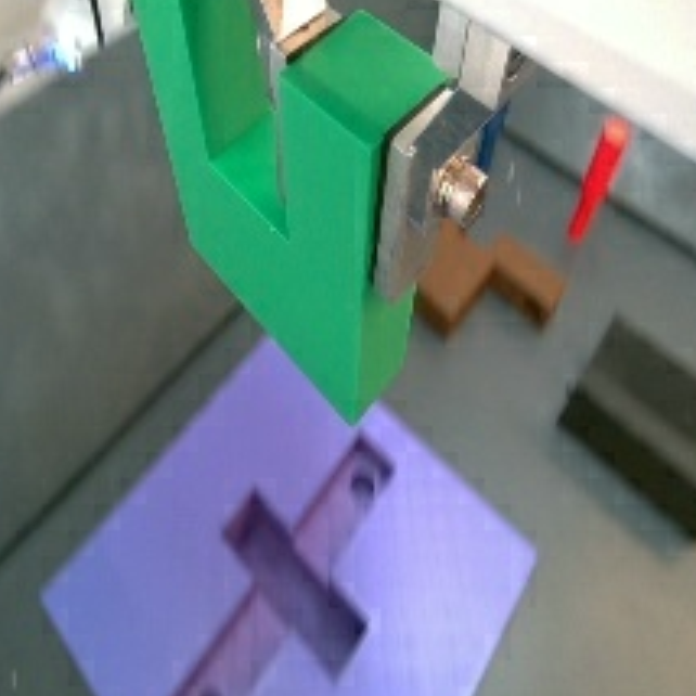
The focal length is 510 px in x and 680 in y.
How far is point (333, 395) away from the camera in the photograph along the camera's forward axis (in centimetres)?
20.3

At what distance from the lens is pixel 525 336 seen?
0.489 m

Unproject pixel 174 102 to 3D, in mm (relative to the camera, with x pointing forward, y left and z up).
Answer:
(182, 64, 68)

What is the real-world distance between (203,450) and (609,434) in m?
0.314

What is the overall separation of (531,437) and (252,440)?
0.778ft

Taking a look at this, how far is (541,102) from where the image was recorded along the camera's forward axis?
23.75 inches

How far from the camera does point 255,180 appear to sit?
0.182 m

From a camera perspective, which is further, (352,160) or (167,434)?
(167,434)

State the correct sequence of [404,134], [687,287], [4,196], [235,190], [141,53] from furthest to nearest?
[687,287]
[141,53]
[4,196]
[235,190]
[404,134]

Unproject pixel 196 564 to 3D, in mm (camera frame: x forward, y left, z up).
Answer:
(330, 99, -106)

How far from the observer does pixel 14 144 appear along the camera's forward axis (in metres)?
0.368

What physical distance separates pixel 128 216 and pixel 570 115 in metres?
0.487

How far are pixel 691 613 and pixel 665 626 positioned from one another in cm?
2.2

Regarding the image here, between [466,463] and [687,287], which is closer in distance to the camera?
[466,463]

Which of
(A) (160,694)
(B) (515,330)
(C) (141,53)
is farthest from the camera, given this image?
(B) (515,330)

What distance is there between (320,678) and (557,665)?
0.173 metres

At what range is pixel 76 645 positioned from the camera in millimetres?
305

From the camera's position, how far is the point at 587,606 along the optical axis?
0.383m

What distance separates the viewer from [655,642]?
1.231 ft

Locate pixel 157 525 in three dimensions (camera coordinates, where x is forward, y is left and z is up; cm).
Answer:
(33.9, 12.9, -9.0)

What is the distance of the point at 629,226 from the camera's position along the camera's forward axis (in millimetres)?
561

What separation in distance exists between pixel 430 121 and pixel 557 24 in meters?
0.056
